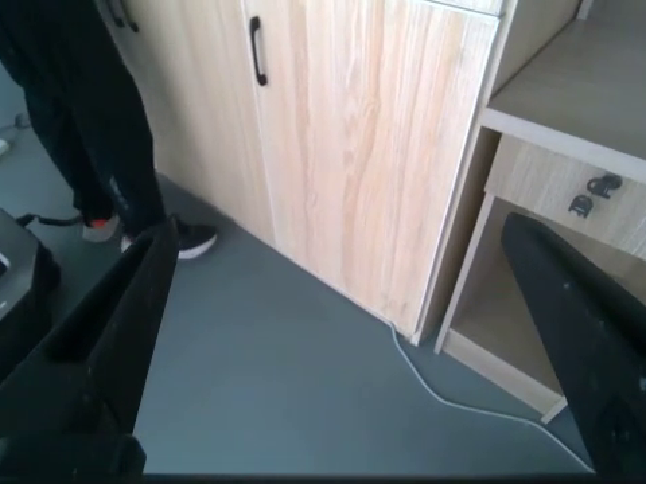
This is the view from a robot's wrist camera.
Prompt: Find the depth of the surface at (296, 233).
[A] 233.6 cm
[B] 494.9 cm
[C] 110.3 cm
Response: C

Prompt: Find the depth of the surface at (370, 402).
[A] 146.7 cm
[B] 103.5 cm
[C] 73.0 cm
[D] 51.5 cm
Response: B

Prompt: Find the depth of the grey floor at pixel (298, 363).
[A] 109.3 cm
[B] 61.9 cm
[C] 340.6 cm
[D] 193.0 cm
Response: A

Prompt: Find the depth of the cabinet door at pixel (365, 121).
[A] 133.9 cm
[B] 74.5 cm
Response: B

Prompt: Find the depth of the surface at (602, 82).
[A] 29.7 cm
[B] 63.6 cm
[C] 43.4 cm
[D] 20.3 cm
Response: B

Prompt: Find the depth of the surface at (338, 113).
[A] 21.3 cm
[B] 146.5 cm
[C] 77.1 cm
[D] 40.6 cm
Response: C

